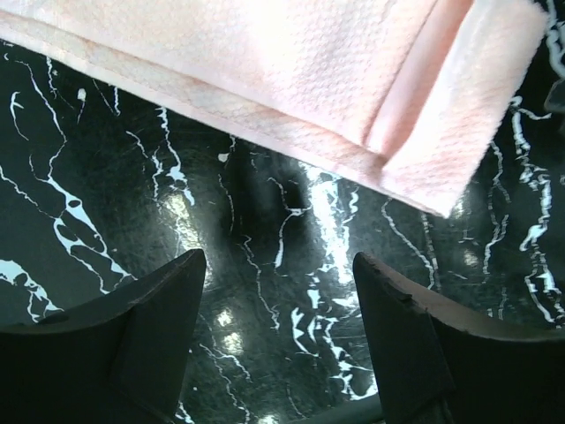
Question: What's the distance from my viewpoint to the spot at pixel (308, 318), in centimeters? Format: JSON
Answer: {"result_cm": 23.7}

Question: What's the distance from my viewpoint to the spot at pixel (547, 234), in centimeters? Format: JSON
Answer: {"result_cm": 23.9}

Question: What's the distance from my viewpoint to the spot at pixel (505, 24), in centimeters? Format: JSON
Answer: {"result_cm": 19.0}

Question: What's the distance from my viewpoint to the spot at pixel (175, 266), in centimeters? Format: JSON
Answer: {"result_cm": 11.8}

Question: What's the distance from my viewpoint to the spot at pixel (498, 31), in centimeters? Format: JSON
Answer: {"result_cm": 19.0}

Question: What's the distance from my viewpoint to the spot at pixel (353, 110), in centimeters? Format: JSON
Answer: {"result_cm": 20.5}

